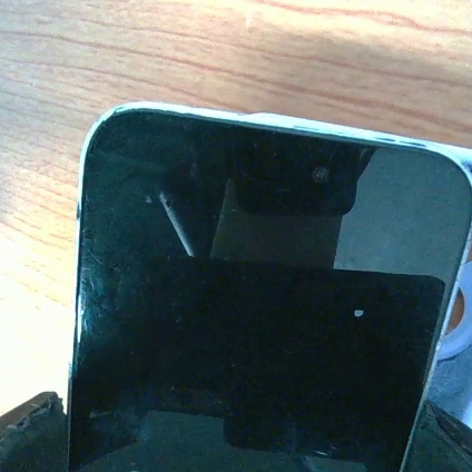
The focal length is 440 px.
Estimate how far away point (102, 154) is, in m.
0.076
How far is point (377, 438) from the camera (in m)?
0.087
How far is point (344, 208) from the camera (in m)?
0.076
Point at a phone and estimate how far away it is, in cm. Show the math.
Location: (269, 262)
Edge pixels: (77, 315), (440, 335)
Apparent size = sqrt((440 - 77)^2 + (335 - 315)^2) = 364 px
Physical size ≈ 6.9 cm
Distance = focal length * physical size / apparent size = 440 * 6.9 / 364 = 8.3 cm
